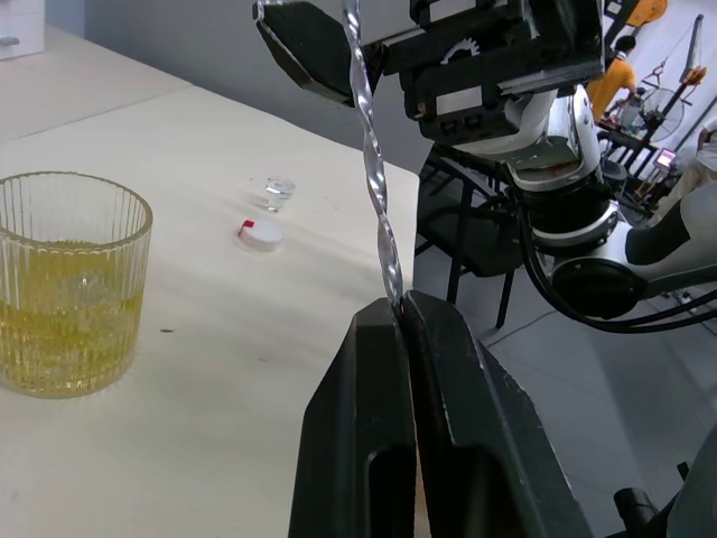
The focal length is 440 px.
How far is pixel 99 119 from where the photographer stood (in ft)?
1.658

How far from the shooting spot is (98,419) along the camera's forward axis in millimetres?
225

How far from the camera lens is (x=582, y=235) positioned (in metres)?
0.323

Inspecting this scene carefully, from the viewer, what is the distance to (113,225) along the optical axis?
0.796ft

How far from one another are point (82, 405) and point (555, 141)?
0.298 m

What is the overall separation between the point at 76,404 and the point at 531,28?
0.272 m

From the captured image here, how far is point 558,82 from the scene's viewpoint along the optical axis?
0.519 ft

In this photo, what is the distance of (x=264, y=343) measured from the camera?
30.8 cm

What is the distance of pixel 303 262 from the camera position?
40.7cm

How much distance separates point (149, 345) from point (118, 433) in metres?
0.063

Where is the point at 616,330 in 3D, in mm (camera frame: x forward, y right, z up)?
(334, 197, -46)

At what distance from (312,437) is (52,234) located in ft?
0.743

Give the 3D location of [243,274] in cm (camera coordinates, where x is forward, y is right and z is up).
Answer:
(36.5, -9.4, -0.4)

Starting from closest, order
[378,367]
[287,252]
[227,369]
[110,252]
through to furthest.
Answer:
[378,367] < [110,252] < [227,369] < [287,252]

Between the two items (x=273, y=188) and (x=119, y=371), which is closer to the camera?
(x=119, y=371)

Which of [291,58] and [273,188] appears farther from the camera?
[273,188]

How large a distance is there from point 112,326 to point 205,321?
0.289ft

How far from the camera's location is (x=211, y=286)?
338mm

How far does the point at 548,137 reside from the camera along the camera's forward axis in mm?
248

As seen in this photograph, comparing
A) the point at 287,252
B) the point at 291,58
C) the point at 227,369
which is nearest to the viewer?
the point at 291,58

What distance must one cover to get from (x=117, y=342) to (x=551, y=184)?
286 mm

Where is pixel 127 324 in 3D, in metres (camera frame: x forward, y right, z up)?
(0.230, -0.121, -0.029)

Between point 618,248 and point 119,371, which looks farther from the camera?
point 618,248
